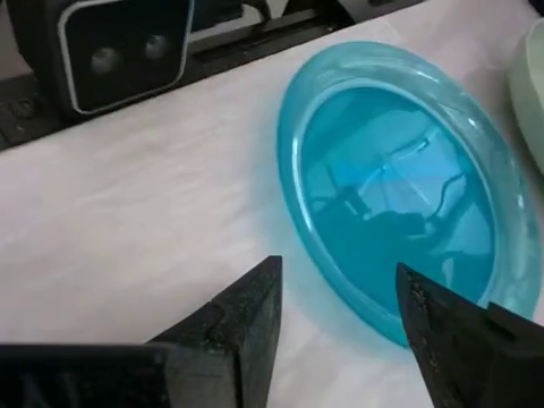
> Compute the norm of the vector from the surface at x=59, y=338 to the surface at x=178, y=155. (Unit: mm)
69 mm
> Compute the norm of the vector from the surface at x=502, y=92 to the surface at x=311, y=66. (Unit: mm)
181 mm
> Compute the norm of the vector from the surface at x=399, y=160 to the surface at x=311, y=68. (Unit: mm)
62 mm
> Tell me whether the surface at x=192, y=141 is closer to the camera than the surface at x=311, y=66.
Yes
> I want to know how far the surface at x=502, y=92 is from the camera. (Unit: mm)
261 mm
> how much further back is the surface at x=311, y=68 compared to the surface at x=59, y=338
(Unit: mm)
64 mm
